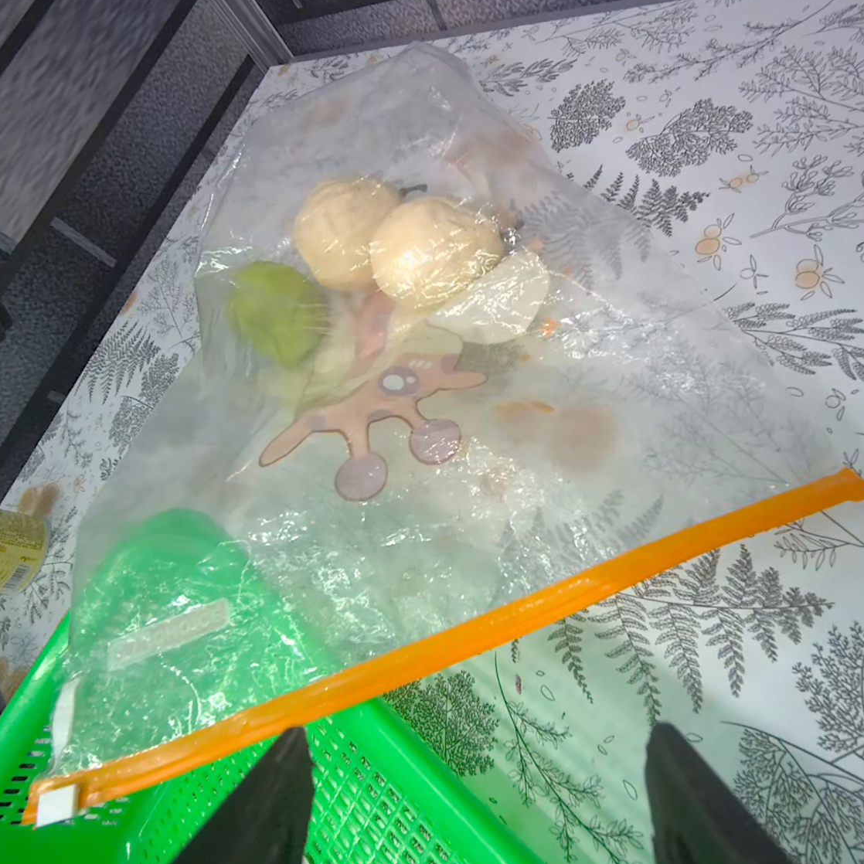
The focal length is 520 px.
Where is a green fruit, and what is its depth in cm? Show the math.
Pixel: (275, 304)
Opposite edges: (252, 346), (300, 274)
Span in pixels = √((300 − 252)² + (346 − 274)²) = 87 px
Actual span ≈ 6.7 cm
Distance = focal length × actual span / span in pixels = 520 × 6.7 / 87 = 40.0 cm
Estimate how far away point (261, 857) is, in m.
0.074
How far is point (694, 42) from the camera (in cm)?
36.9
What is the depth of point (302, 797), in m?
0.090
